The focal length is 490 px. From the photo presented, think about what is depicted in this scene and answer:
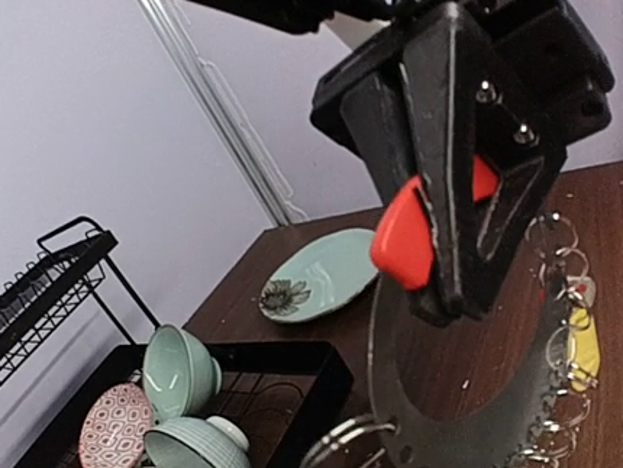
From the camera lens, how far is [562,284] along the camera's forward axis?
0.601 ft

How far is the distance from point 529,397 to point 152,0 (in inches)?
35.82

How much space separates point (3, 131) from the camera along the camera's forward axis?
0.602 metres

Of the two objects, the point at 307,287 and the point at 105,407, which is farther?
the point at 307,287

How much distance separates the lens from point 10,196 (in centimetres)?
60.3

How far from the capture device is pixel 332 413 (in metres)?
0.433

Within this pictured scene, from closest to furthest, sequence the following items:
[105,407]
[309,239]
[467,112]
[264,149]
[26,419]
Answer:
1. [467,112]
2. [105,407]
3. [26,419]
4. [309,239]
5. [264,149]

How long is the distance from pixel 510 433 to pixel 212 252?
0.780m

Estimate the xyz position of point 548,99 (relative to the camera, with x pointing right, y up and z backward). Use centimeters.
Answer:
(7.9, 4.5, -14.6)

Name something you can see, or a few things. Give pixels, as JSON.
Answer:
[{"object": "keyring", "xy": [396, 400]}, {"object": "split ring", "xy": [345, 446]}]

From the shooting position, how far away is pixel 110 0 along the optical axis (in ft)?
2.514

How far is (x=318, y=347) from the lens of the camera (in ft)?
1.536

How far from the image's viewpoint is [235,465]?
364mm

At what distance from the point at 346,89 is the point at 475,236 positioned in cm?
6.9

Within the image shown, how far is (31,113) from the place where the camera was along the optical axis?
640 mm

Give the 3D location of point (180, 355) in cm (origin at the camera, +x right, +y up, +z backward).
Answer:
(-15.0, -14.0, -53.3)

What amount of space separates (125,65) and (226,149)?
26.2 cm

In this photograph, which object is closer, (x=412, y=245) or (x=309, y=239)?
(x=412, y=245)
